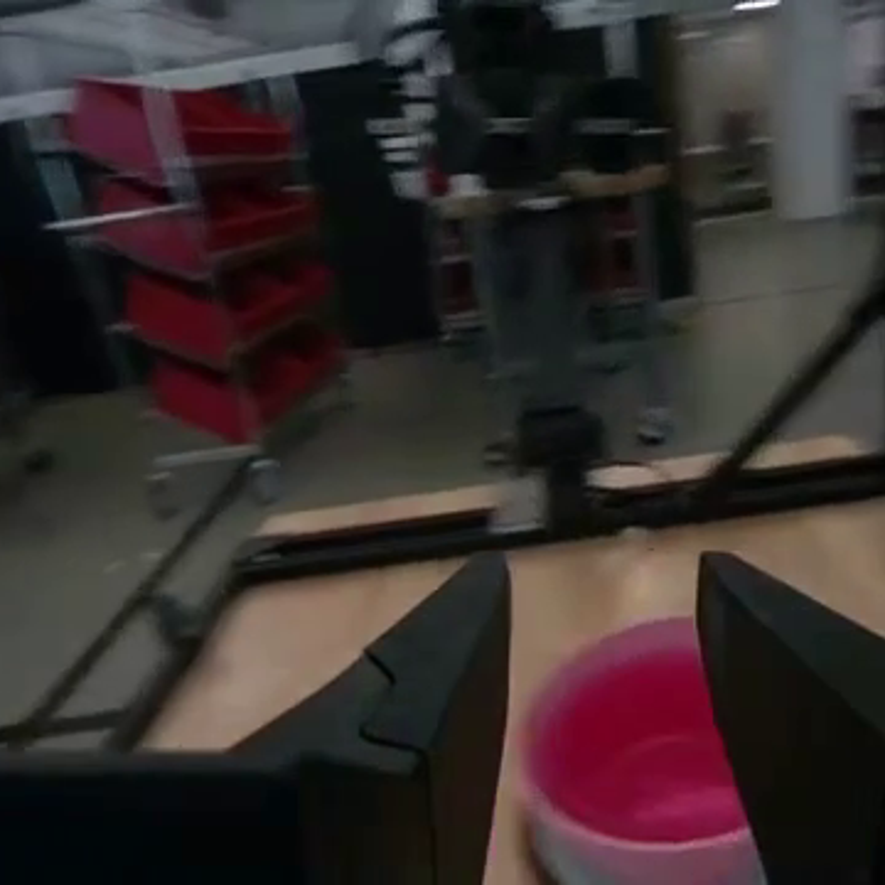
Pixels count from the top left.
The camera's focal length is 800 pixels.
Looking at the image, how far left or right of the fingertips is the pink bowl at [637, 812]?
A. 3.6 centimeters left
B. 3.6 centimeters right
B
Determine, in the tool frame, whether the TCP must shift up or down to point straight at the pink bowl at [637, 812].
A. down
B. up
A
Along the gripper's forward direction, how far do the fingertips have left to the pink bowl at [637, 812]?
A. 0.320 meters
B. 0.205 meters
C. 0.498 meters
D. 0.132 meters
B
